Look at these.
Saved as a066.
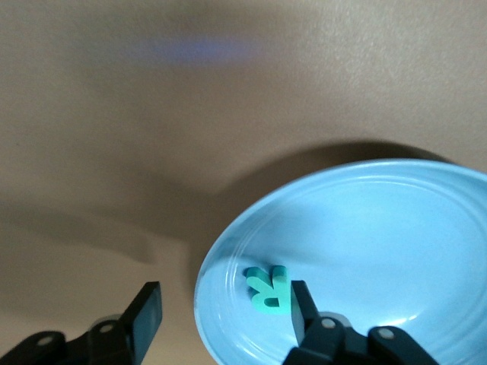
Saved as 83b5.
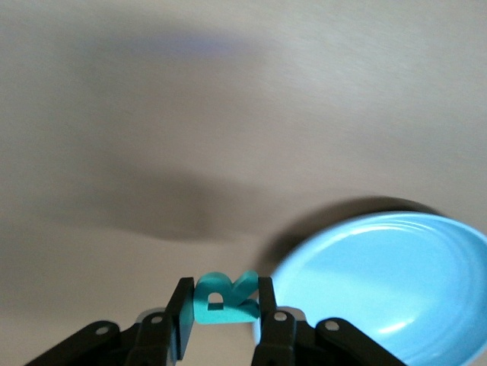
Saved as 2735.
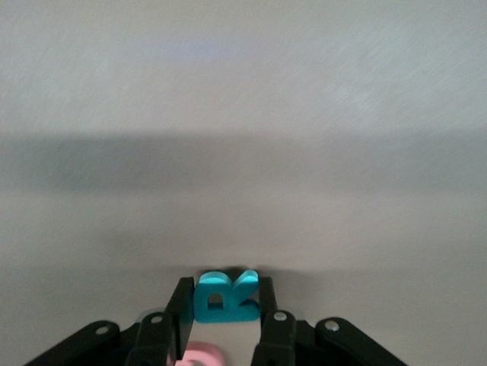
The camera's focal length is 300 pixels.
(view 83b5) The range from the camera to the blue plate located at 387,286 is 24.3 cm.
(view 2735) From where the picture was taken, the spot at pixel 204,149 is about 15.2 cm away.
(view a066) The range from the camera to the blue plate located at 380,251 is 17.2 cm.
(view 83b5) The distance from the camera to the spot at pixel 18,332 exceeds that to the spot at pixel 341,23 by 9.4 cm.
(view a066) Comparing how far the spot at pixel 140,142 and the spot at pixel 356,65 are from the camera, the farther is the spot at pixel 140,142.
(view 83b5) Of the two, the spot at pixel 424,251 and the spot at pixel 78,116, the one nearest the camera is the spot at pixel 78,116.
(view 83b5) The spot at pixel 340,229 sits 20.1 cm from the camera.
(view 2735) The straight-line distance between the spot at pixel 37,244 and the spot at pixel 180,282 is 8.9 cm.
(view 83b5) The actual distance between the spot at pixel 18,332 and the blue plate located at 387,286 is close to 32.4 cm.
